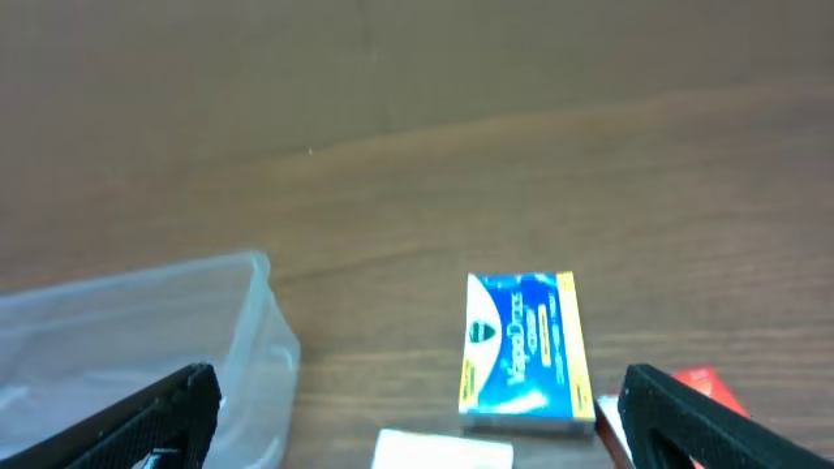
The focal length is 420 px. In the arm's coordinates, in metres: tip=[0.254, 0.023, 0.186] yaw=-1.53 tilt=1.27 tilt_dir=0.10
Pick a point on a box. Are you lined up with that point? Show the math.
Box: pixel (525, 382)
Going straight down, the gripper lands: below the picture
Offset right in the picture ≈ 0.038 m
Offset up in the picture ≈ 0.088 m
Picture right, in the arm's axes = (cos(yaw), sin(yaw)) = (cos(-1.53), sin(-1.53)) = (0.041, -0.999)
Picture up, in the arm's axes = (-sin(yaw), cos(yaw)) = (0.999, 0.041)
Move = offset right × picture right + offset up × picture up = 0.038 × (0.041, -0.999) + 0.088 × (0.999, 0.041) = (0.089, -0.034) m
New position = tip + move = (0.254, 0.023) + (0.089, -0.034) = (0.343, -0.011) m
Length of the move = √(0.089² + (-0.034)²) = 0.095 m
Lined up (within 0.02 m)? 0.095 ≥ 0.02, so no
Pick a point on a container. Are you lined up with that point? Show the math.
Container: pixel (99, 334)
Going straight down, the gripper lands: below the picture
Offset right in the picture ≈ -0.321 m
Offset up in the picture ≈ 0.167 m
Picture right, in the arm's axes = (cos(yaw), sin(yaw)) = (cos(-1.53), sin(-1.53)) = (0.041, -0.999)
Picture up, in the arm's axes = (-sin(yaw), cos(yaw)) = (0.999, 0.041)
Move = offset right × picture right + offset up × picture up = -0.321 × (0.041, -0.999) + 0.167 × (0.999, 0.041) = (0.154, 0.328) m
New position = tip + move = (0.254, 0.023) + (0.154, 0.328) = (0.408, 0.351) m
Length of the move = √(0.154² + 0.328²) = 0.362 m
Lined up (within 0.02 m)? 0.362 ≥ 0.02, so no
